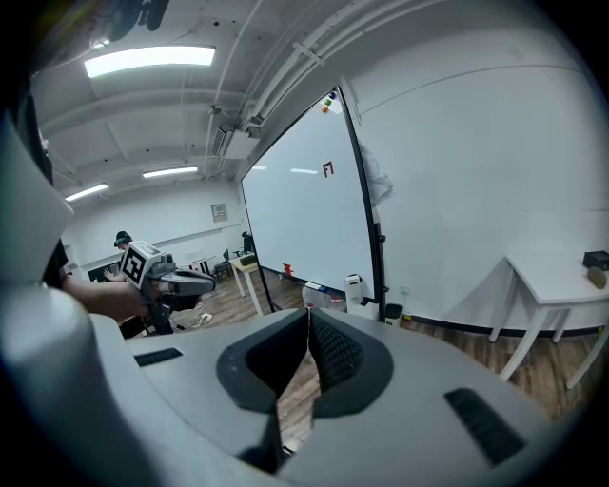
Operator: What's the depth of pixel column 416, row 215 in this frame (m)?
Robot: About 1.03 meters.
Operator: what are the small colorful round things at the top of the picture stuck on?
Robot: the whiteboard
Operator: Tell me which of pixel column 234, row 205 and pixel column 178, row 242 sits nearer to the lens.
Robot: Pixel column 178, row 242.
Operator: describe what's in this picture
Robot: a fisheye view over a gripper's grey body and black jaws shows a white room with a wood-look floor, a big whiteboard, a white table on the right and a person in the background on the left.
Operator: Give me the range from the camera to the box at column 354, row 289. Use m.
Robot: About 0.55 meters.
